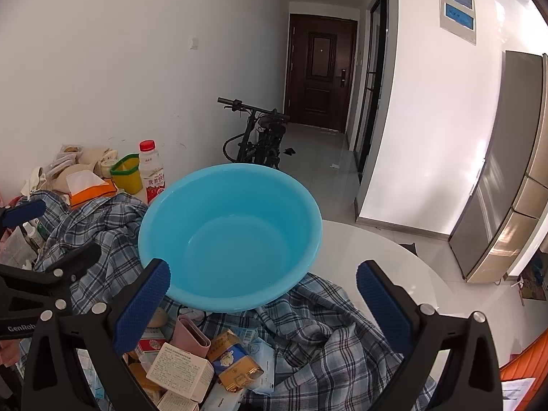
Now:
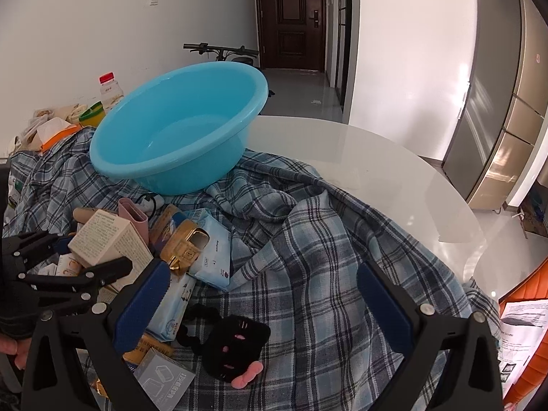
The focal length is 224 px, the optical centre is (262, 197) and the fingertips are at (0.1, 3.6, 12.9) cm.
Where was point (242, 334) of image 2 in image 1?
out of view
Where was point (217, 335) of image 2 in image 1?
out of view
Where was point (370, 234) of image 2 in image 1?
[381, 356]
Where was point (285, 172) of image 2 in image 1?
[323, 301]
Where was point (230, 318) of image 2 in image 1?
out of view
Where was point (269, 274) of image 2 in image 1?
[302, 384]
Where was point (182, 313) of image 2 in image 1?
out of view
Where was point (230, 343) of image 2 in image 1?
out of view
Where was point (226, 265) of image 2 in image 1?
[272, 378]
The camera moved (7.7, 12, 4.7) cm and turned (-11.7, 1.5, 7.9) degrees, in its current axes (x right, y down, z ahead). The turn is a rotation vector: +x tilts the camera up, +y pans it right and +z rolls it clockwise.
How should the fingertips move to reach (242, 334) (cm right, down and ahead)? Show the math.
In image 1: out of view, so can't triangulate
Depth ≈ 16.2 cm
Right of the camera ≈ -1.7 cm
Down from the camera ≈ 11.6 cm
From the fingertips = (right, down, depth) - fingertips = (-1.7, 11.6, 16.2) - (0.1, 3.6, 12.9) = (-1.8, 8.0, 3.3) cm
Between the fingers? no
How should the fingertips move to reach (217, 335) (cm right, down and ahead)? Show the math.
In image 1: out of view, so can't triangulate
Depth ≈ 16.0 cm
Right of the camera ≈ -3.9 cm
Down from the camera ≈ 11.7 cm
From the fingertips = (right, down, depth) - fingertips = (-3.9, 11.7, 16.0) - (0.1, 3.6, 12.9) = (-4.0, 8.1, 3.1) cm
Between the fingers? no
